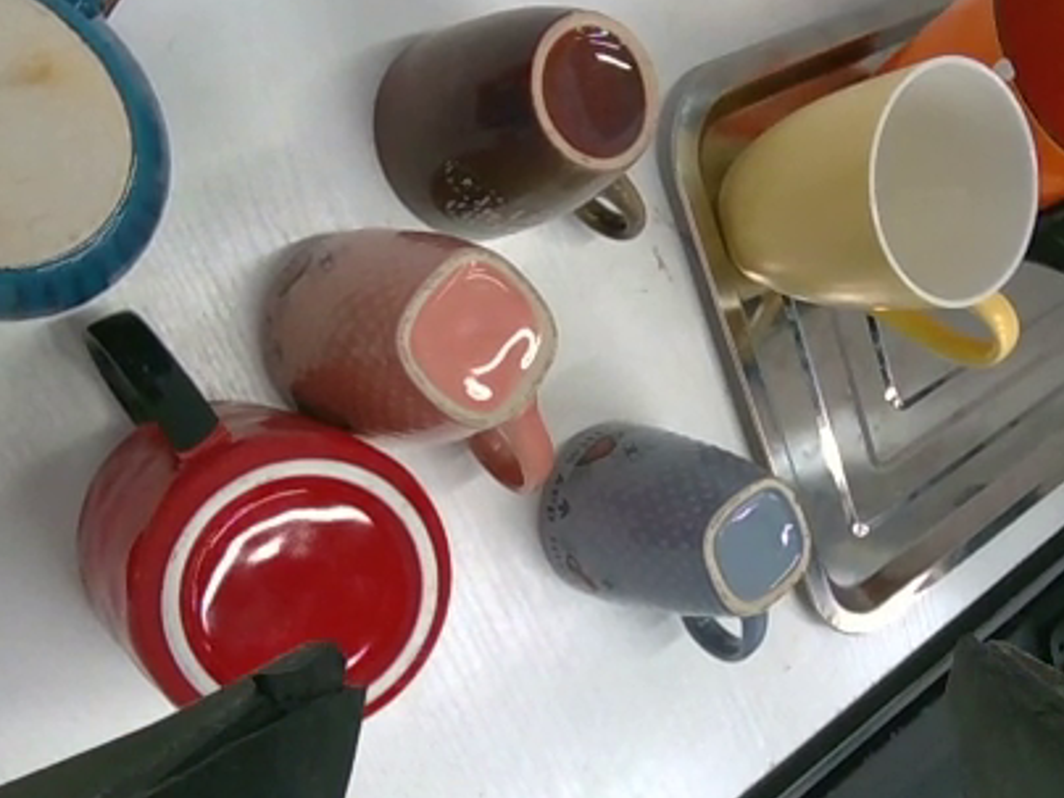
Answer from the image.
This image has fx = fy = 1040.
Operator: If the orange mug near <1036, 19> must leave the photo by the nearest side, which way does it travel, right or left?
Robot: right
Operator: Which has fewer pixel columns between it and the image's right edge: the yellow-green mug near <865, 169> or the orange mug near <1036, 19>?
Robot: the orange mug
Operator: Imagine wiping the image blank with a sideways stroke beginning at the right border. Does the yellow-green mug near <865, 169> vanish ahead of the centre point?
Robot: yes
Operator: Looking from the bottom of the picture upward, is the orange mug near <1036, 19> seen later than the yellow-green mug near <865, 169>?
Robot: yes
